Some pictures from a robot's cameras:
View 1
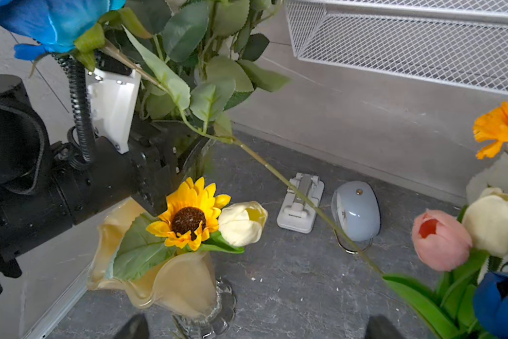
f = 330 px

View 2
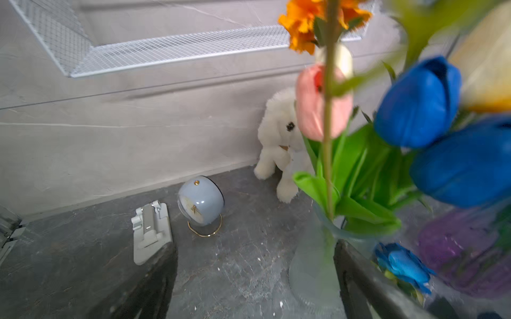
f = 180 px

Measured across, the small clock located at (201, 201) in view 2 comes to 3.3 inches.
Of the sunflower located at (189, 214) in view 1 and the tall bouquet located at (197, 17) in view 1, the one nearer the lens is the tall bouquet.
